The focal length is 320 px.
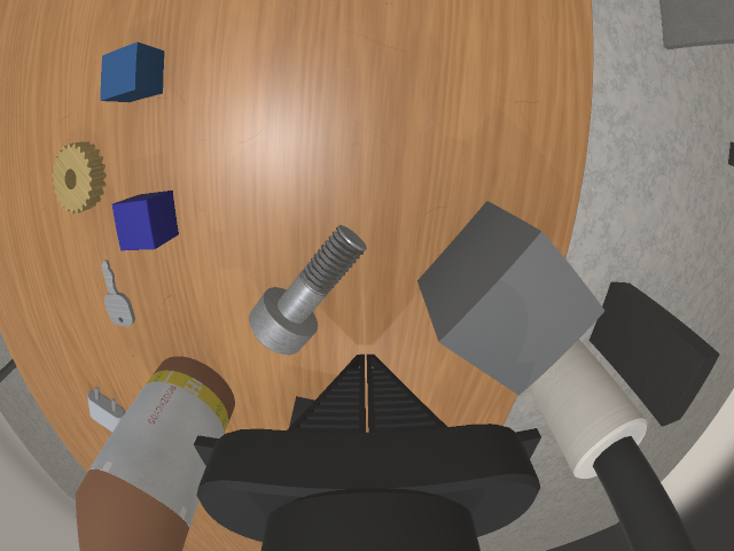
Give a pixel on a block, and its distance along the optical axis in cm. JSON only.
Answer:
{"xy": [507, 299], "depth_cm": 10.3}

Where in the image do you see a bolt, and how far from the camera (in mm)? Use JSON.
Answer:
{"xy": [304, 295], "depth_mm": 134}

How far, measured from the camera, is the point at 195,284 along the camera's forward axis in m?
0.156

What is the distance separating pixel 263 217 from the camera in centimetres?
14.3

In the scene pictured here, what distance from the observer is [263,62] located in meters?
0.114

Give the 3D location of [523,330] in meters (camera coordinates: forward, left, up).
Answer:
(0.108, -0.058, -0.020)

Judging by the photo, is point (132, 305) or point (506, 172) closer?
point (506, 172)

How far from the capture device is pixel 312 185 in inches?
5.42

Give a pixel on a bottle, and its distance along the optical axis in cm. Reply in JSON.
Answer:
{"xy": [154, 462], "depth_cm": 10.9}

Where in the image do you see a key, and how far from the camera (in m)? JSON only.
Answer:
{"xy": [116, 300], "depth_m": 0.157}

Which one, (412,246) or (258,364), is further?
(258,364)

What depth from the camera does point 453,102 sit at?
12.3cm

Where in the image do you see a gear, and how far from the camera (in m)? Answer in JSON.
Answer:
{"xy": [86, 176], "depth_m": 0.117}

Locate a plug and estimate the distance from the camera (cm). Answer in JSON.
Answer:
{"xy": [104, 409], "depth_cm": 18.9}

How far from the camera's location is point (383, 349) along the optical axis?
0.568 ft

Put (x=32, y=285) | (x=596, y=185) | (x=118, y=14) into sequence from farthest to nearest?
(x=596, y=185), (x=32, y=285), (x=118, y=14)

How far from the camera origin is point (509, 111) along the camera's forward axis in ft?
0.405

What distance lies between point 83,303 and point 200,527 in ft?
1.197

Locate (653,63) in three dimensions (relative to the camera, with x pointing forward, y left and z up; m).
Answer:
(0.750, -1.219, 0.901)

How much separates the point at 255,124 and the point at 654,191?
160.7 cm

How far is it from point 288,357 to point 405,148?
0.127 meters

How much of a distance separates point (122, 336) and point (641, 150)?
1.612m

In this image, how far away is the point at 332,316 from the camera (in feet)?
0.539
